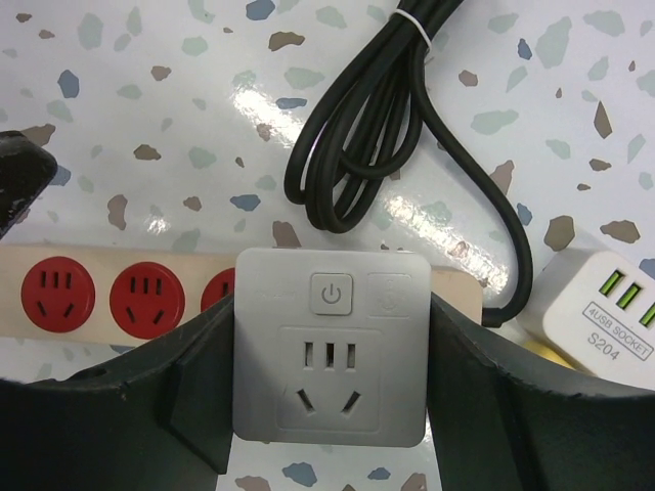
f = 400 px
- How much farther from the viewer is the point at (58,184) than the point at (309,261)?
- 102 mm.
- What's the z-distance of the red-socket power strip at (103,295) from the camera?
- 190 mm.
- What distance separates the point at (421,338) from the camera?
- 118 mm.
- How far are the red-socket power strip at (103,295) and the point at (616,363) from each other?
- 236 mm.
- Camera-to-point at (127,434) range?
- 62 mm.
- Estimate the distance from the camera to the point at (303,396).
- 117 mm.
- Tell me the distance between the camera and the point at (616,363).
- 175 mm.
